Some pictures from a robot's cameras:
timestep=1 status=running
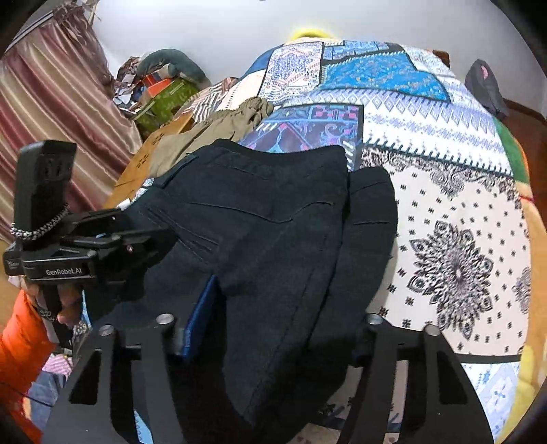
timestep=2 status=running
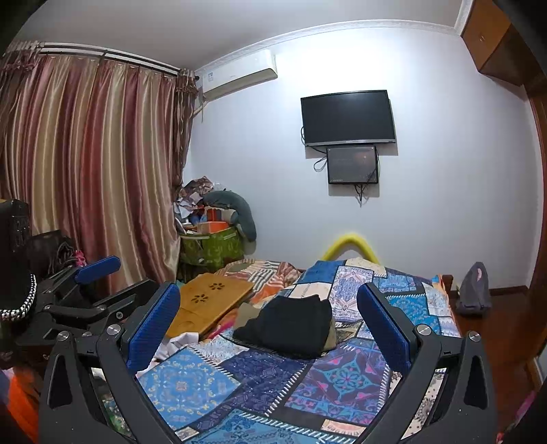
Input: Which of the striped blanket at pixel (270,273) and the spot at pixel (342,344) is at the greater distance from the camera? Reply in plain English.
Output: Farther: the striped blanket at pixel (270,273)
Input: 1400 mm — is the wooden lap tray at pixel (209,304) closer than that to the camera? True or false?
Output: True
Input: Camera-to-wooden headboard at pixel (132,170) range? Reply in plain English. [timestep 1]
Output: It's roughly 730 mm from the lens.
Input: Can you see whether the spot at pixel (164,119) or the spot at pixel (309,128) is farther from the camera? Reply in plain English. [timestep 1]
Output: The spot at pixel (164,119).
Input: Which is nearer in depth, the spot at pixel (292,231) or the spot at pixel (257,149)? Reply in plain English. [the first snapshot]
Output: The spot at pixel (292,231) is in front.
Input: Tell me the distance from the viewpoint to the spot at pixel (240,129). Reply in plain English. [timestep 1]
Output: I'd say 359 mm.
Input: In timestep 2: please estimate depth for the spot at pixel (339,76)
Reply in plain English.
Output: The spot at pixel (339,76) sits about 1380 mm away.
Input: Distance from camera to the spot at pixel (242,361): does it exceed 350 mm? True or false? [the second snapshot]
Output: True
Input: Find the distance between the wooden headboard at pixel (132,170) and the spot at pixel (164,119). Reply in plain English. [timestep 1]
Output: Straight line: 873 mm.
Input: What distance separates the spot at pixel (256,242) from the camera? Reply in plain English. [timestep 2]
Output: I'd estimate 2045 mm.
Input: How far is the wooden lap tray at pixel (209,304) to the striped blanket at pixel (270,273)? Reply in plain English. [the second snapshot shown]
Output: Roughly 468 mm in a straight line.
